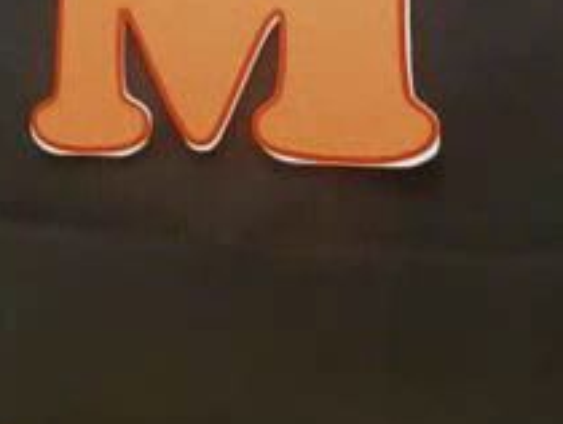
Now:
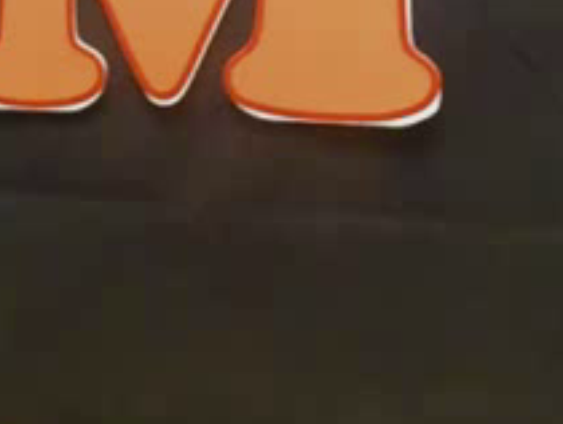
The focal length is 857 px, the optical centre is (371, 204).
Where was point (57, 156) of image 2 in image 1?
[110, 195]
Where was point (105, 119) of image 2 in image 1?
[151, 162]
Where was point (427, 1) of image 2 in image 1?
[425, 56]
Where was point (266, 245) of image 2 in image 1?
[292, 272]
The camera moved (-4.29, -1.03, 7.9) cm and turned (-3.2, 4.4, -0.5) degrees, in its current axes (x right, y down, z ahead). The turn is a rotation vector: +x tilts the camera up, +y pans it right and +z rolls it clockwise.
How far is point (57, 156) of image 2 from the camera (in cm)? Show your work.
In image 1: (110, 195)
Lens distortion: too large to triangulate
Depth by eye ~ 61.4 cm
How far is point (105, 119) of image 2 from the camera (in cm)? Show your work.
In image 1: (151, 162)
Lens distortion: too large to triangulate
Depth by eye ~ 60.0 cm
